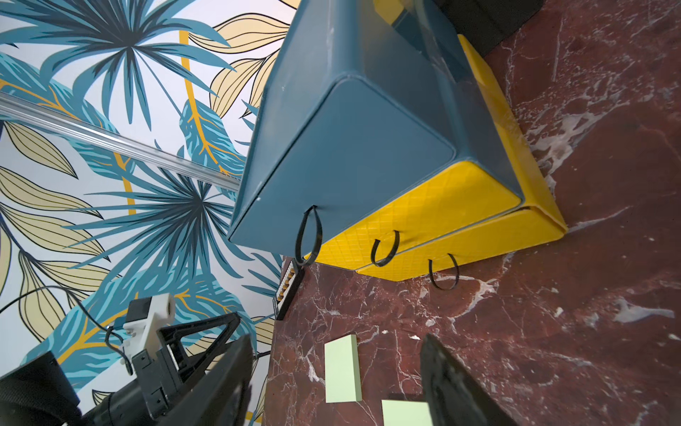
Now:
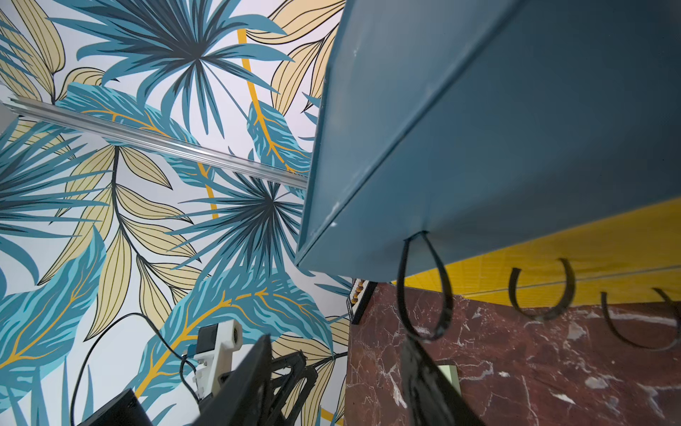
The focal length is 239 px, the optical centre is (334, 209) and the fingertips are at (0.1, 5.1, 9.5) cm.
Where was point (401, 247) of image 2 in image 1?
[302, 217]
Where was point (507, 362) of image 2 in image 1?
[387, 323]
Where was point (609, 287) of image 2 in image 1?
[429, 254]
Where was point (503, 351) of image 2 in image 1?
[385, 315]
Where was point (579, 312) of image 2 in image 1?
[426, 279]
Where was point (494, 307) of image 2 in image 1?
[382, 284]
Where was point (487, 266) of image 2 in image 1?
[360, 238]
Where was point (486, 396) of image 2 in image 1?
[373, 351]
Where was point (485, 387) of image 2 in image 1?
[373, 345]
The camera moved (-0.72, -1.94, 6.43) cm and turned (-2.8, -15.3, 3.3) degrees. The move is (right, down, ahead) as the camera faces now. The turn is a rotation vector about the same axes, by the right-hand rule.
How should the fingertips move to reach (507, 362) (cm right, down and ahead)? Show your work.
Match in image 1: (387, 323)
Lens distortion: small
Without the rotation = (387, 323) rotated by (2.8, 15.3, -3.3) degrees = (465, 315)
Disparity in y = 315 − 362 = -47 px
Pixels from centre = 315 − 209 = 106 px
Depth = (focal length × move down − pixels from centre × move ahead) / disparity = (239 × (-1.94) − 106 × 6.43) / (-47) = (-463.66 − 681.58) / (-47) = -1145.24 / (-47) = 24.4 cm
Right of the camera ≈ 17.6 cm
Down from the camera ≈ 14.5 cm
From the fingertips = (right, down, depth) − fingertips = (17.6, 14.5, 24.4) − (0.1, 5.1, 9.5) = (17.5, 9.4, 14.9) cm
Between the fingers? no
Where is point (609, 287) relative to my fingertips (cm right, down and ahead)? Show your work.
Match in image 1: (429, 254)
Lens distortion: small
Without the rotation = (429, 254) rotated by (2.8, 15.3, -3.3) degrees = (515, 240)
Disparity in x = 515 − 609 = -94 px
Pixels from centre = 515 − 334 = 181 px
Depth = (focal length × move right − pixels from centre × move ahead) / disparity = (239 × (-0.72) − 181 × 6.43) / (-94) = (-172.08 − 1163.83) / (-94) = -1335.91 / (-94) = 14.2 cm
Right of the camera ≈ 16.4 cm
Down from the camera ≈ 4.3 cm
From the fingertips = (right, down, depth) − fingertips = (16.4, 4.3, 14.2) − (0.1, 5.1, 9.5) = (16.3, -0.8, 4.7) cm
Between the fingers? no
